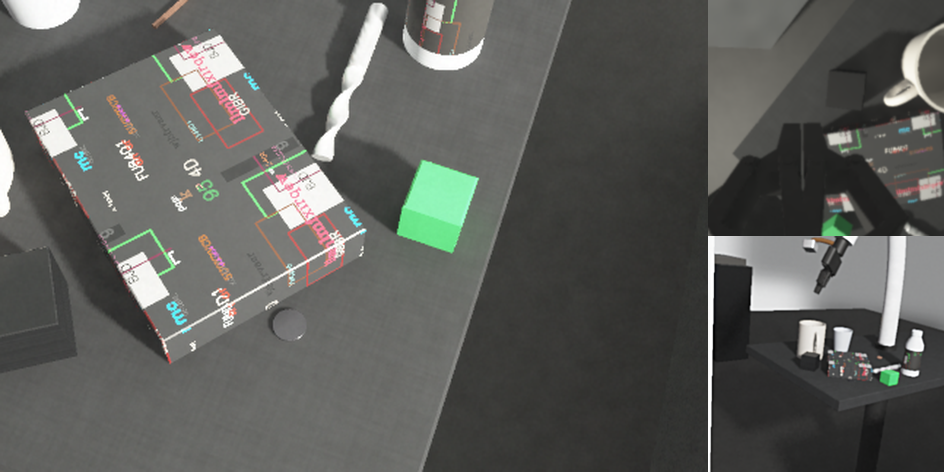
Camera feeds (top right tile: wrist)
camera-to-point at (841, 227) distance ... 14.9 inches
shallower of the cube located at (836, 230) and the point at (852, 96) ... the point at (852, 96)
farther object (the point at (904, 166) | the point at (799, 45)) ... the point at (799, 45)
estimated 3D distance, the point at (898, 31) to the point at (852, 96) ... 4.4 inches
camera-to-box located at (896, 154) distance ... 12.6 inches
